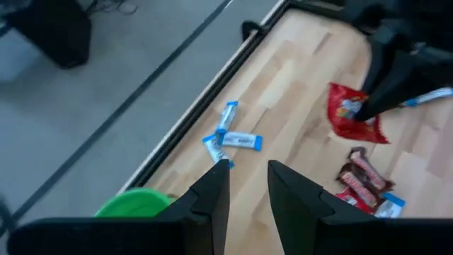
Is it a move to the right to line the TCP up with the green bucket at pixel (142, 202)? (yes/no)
No.
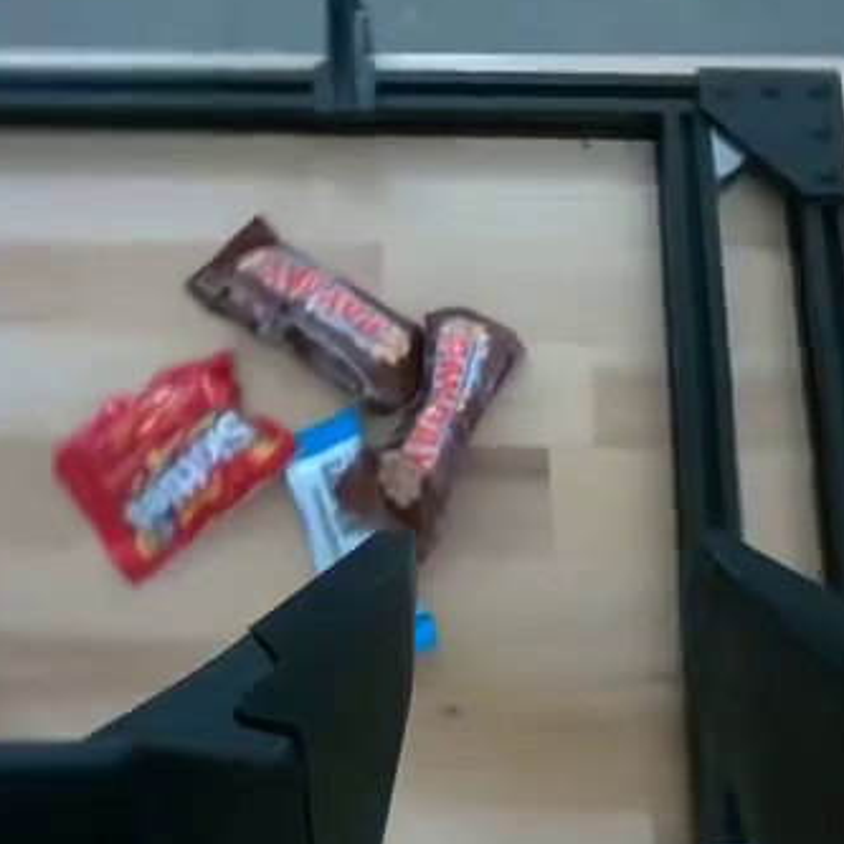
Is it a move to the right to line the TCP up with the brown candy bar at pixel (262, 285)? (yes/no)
No.
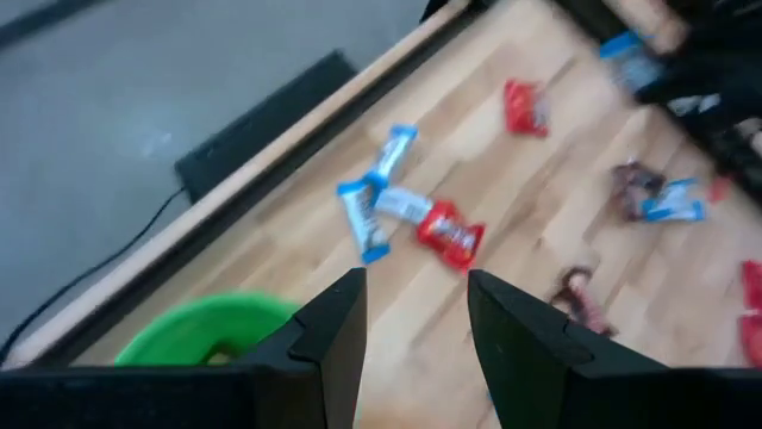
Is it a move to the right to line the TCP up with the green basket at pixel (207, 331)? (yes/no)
No.
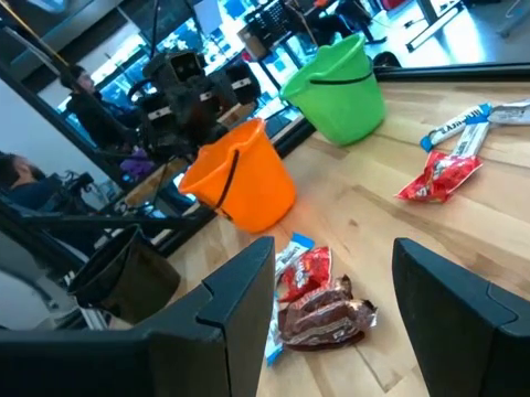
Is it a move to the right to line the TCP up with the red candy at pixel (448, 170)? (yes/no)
Yes.
